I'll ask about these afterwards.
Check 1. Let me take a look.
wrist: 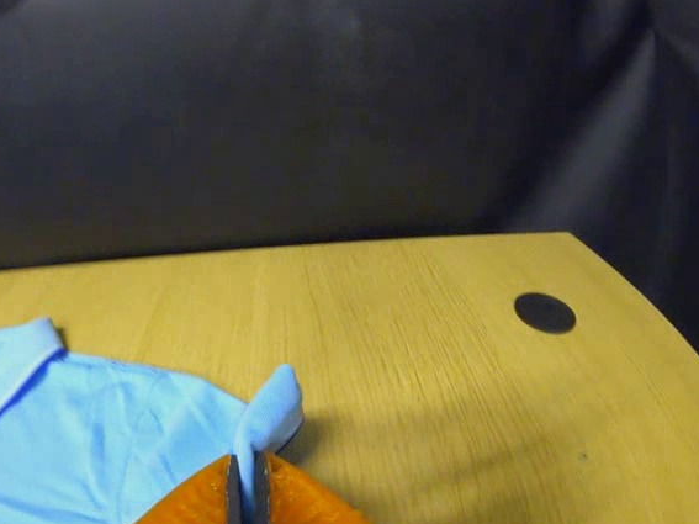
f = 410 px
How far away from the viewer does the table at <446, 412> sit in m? 0.210
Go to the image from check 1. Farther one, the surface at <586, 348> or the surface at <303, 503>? surface at <586, 348>
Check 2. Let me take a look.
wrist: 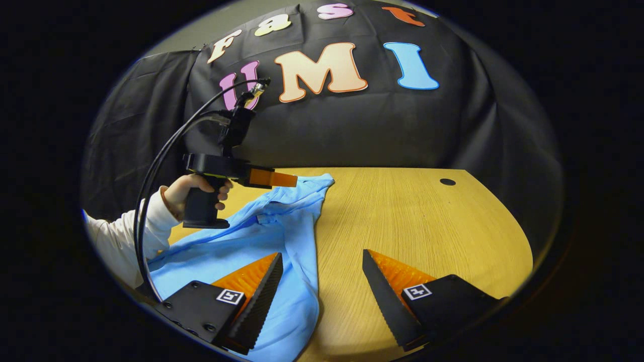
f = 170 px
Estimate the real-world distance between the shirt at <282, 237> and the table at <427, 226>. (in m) 0.280
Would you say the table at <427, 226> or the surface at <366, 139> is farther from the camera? surface at <366, 139>
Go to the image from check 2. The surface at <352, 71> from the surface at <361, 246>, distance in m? 0.636
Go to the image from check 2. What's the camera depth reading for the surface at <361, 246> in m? 0.243
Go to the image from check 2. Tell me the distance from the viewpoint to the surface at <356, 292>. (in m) 0.159
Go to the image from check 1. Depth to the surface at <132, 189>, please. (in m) 0.313
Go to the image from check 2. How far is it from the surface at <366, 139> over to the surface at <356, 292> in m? 0.556
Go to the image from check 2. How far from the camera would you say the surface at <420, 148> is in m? 0.518
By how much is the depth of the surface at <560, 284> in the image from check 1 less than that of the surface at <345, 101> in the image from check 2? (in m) 0.176
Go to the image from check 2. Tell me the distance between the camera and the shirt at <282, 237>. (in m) 0.283
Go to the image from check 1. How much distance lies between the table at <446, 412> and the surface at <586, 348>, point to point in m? 0.143
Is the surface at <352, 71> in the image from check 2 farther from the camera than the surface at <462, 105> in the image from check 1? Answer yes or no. Yes.
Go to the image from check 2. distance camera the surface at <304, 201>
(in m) 0.388
